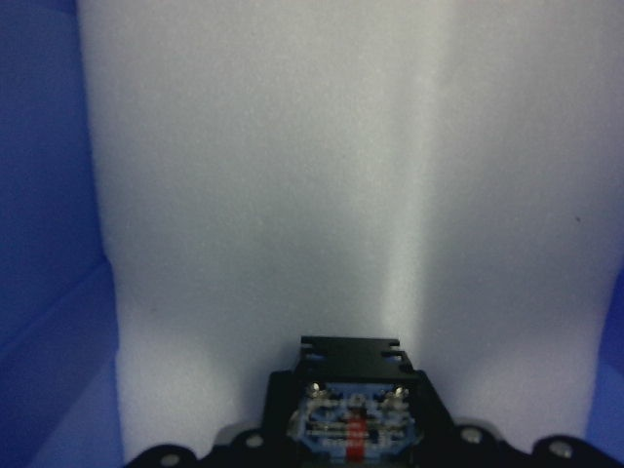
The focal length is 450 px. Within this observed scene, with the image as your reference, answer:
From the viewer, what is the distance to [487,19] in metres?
0.131

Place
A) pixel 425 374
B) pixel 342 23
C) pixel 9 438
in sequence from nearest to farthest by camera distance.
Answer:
pixel 9 438 < pixel 342 23 < pixel 425 374

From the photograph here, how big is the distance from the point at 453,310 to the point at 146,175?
11.2 cm

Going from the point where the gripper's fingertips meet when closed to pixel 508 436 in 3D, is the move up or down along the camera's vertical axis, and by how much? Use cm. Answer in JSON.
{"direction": "down", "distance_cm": 2.0}

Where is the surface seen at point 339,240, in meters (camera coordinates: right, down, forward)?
(0.009, 0.002, 0.150)

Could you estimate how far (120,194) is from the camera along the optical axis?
0.469ft

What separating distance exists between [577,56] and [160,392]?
176mm

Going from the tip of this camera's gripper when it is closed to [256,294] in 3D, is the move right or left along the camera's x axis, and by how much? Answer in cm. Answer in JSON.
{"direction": "left", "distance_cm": 3.1}

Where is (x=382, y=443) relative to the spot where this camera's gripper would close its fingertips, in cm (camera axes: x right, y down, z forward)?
(0.8, 0.1, -3.3)

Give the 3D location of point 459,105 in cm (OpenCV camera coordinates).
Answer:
(4.4, -3.9, 13.8)

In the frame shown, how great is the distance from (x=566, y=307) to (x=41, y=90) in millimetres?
174

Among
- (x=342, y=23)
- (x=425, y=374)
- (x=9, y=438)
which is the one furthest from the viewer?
(x=425, y=374)

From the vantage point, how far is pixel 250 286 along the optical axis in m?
0.154

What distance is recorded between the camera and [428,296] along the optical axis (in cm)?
15.6

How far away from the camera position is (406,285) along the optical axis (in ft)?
0.508

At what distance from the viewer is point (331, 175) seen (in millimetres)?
144

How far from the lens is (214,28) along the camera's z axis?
13.0cm

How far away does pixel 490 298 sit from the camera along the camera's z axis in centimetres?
15.7

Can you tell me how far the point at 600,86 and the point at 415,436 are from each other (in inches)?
4.61

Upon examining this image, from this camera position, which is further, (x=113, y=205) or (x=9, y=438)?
(x=113, y=205)

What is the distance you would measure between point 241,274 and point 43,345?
0.060 metres

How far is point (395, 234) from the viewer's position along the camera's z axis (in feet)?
0.491

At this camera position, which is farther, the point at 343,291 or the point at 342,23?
the point at 343,291

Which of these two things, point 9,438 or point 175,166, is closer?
point 9,438

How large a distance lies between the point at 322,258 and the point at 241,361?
48 millimetres

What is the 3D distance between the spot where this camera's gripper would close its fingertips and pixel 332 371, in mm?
31

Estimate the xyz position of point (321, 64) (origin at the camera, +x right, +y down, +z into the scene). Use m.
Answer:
(0.002, -0.050, 0.134)
